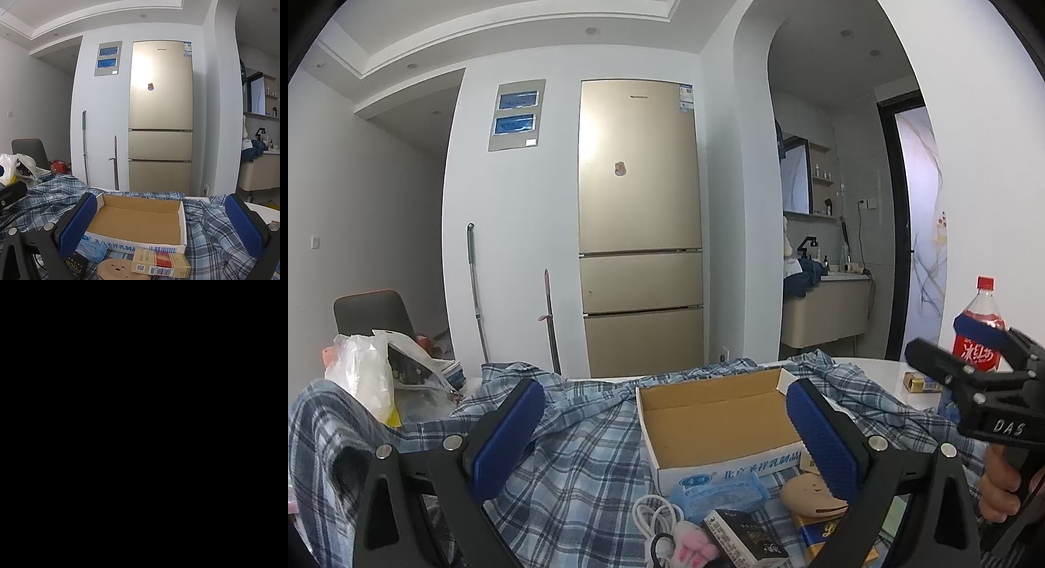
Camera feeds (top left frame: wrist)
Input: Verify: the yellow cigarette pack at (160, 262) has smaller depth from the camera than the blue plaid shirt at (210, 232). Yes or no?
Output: Yes.
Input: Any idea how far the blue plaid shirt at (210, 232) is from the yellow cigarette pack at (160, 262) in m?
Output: It's about 0.16 m.
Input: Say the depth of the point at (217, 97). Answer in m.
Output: 1.23 m from the camera.
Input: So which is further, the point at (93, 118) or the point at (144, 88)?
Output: That's the point at (93, 118).
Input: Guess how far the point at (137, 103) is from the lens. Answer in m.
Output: It's 1.21 m away.
